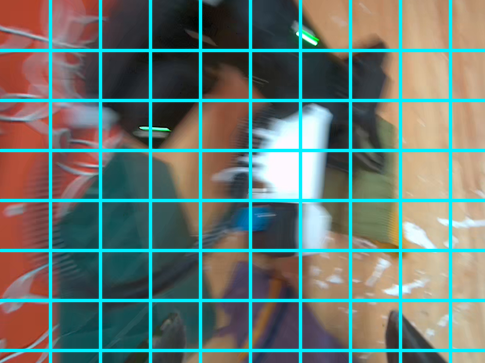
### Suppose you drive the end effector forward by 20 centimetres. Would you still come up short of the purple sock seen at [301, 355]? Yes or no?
no

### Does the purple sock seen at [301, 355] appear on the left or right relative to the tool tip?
right

